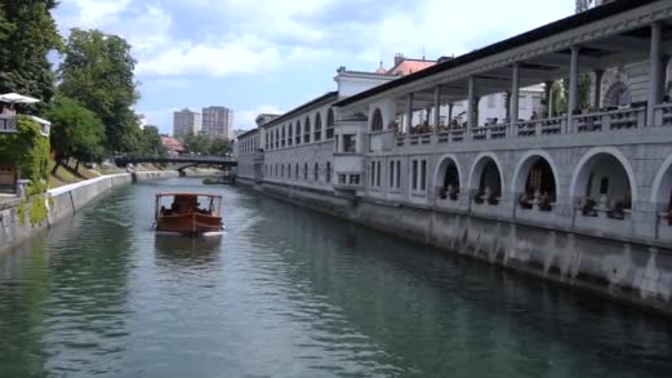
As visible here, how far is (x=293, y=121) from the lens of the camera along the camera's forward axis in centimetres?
7588

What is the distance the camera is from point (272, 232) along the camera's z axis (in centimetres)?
3916

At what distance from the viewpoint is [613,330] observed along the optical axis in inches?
648

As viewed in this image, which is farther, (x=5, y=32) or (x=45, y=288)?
(x=5, y=32)

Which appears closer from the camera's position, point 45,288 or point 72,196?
point 45,288

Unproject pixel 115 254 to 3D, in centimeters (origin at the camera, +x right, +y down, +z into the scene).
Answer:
(-919, 274, 2817)

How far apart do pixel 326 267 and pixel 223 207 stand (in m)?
33.7

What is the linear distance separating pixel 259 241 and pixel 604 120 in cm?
1874

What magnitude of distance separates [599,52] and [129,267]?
66.3 ft

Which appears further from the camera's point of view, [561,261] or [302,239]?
[302,239]

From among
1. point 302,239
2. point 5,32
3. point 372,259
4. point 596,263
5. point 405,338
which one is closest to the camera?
point 405,338

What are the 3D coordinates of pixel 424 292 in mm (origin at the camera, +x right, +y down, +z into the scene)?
(2867, 3323, 21638)

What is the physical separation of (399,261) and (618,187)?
911 cm

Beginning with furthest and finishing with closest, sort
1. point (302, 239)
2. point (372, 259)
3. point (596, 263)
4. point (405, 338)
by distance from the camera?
1. point (302, 239)
2. point (372, 259)
3. point (596, 263)
4. point (405, 338)

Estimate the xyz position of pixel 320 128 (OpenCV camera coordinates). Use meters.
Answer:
(-1.45, -5.69, 63.50)

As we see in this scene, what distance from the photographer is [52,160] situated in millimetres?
62928

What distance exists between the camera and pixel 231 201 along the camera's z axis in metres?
66.7

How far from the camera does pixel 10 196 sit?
102 feet

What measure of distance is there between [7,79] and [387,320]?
134 ft

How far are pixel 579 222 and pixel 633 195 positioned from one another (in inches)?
104

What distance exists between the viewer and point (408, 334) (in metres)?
16.3

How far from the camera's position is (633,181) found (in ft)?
63.6

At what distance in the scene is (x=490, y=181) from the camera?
3589 cm
